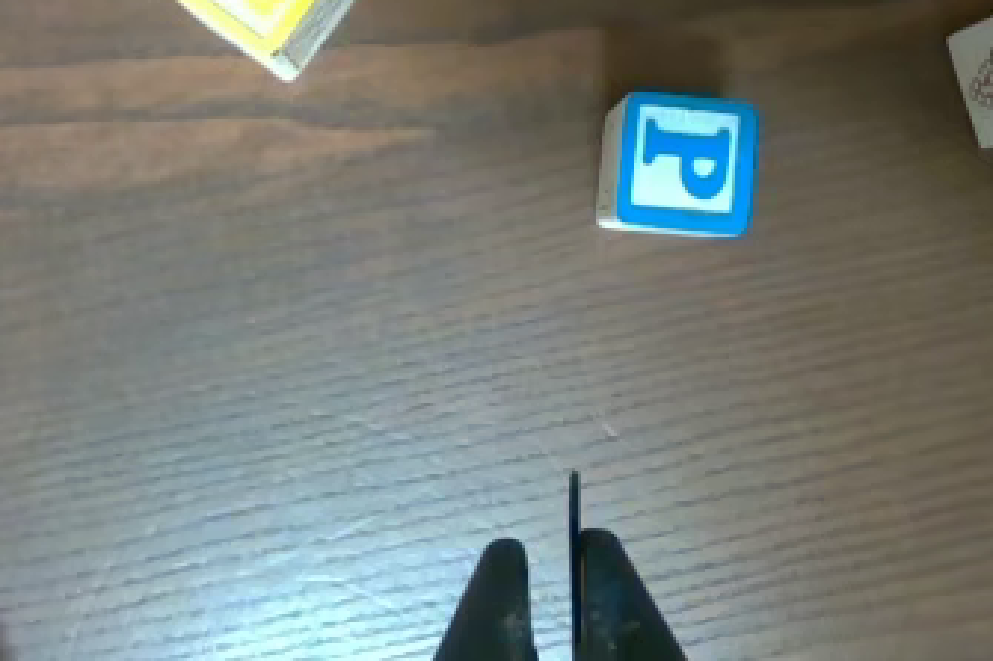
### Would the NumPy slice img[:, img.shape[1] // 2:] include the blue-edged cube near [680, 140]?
yes

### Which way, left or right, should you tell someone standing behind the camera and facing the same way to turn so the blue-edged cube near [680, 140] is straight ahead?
right

